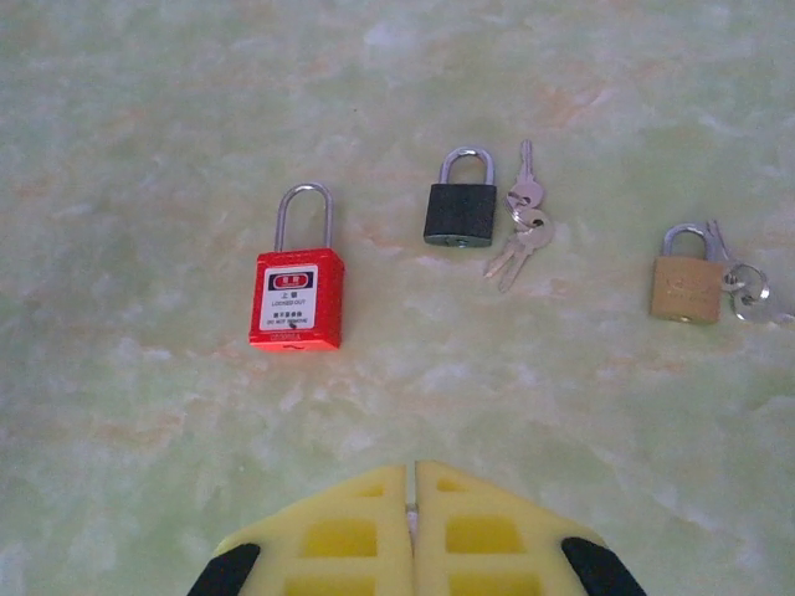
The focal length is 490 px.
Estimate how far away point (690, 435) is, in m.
0.19
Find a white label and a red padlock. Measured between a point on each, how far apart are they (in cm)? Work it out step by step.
White label: pixel (290, 298), depth ≈ 22.3 cm
Red padlock: pixel (324, 311), depth ≈ 21.8 cm
Difference in the image plane ≈ 1.8 cm
Depth difference = 22.3 - 21.8 = 0.5 cm
Straight-line distance = √(difference in the image plane² + depth difference²) = √(1.8² + 0.5²) = 1.9 cm
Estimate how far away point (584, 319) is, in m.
0.21
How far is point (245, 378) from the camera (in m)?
0.24
